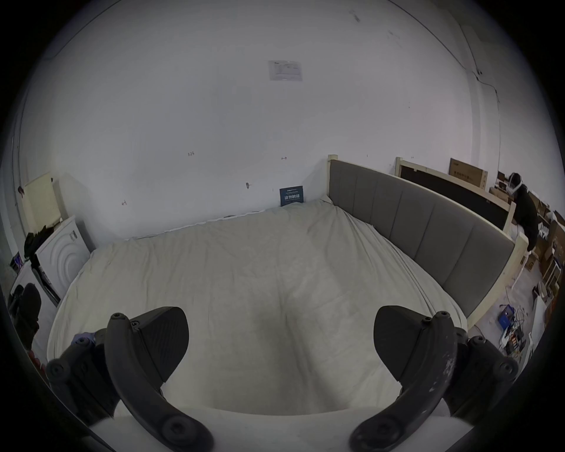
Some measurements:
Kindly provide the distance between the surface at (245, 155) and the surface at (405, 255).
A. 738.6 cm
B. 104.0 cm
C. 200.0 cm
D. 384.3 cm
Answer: B.
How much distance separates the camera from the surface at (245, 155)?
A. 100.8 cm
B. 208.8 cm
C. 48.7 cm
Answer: A.
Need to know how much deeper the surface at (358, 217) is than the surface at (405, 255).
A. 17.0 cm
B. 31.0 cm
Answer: B.
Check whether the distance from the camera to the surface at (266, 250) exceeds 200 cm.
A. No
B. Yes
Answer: A.
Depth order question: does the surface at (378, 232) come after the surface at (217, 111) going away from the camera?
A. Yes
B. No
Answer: B.
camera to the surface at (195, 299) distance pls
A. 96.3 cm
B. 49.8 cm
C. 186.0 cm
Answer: B.
